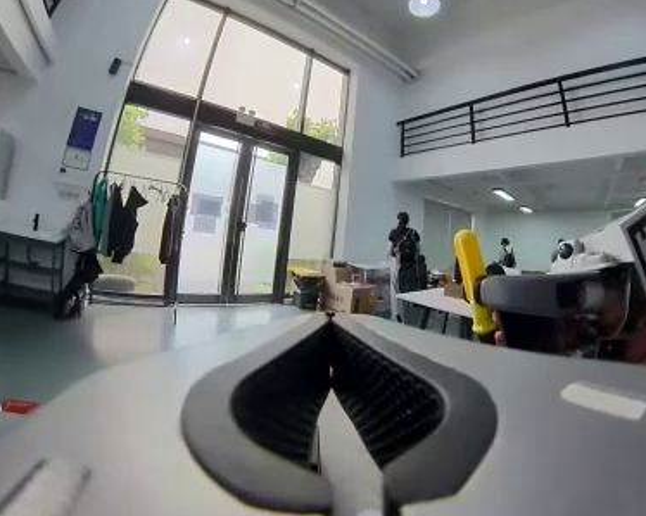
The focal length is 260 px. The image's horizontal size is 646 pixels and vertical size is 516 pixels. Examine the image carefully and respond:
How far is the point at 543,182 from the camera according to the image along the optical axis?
3647 mm

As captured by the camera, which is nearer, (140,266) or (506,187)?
(140,266)

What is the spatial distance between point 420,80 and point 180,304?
5.770m

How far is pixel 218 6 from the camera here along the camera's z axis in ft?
8.377

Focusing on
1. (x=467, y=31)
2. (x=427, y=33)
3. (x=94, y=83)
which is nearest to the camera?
(x=94, y=83)

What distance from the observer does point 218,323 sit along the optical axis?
3015 millimetres

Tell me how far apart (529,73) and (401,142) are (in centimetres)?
267.6

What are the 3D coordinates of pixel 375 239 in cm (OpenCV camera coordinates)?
(94.9, -32.4, 466.2)

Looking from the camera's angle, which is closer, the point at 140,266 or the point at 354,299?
the point at 140,266

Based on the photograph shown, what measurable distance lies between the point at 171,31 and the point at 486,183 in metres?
5.970

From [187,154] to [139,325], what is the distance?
2.088 metres

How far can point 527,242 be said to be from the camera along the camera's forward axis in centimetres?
537.5

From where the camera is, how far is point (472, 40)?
3.160 meters

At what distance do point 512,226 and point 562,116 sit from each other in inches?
147.97

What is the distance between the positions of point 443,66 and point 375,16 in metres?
1.788

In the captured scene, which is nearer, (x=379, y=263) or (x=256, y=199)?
(x=256, y=199)

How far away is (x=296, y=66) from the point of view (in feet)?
11.780

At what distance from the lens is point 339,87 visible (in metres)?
4.171

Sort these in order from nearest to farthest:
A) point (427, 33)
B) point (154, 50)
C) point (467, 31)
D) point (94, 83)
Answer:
point (94, 83)
point (154, 50)
point (467, 31)
point (427, 33)

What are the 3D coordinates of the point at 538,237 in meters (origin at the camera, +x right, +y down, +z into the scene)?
(5.068, -0.201, 5.168)

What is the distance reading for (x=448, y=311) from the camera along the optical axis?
1.722 meters

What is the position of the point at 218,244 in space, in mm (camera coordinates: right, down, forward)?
(-1420, -148, 3438)

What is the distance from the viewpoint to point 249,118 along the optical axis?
327.5 centimetres
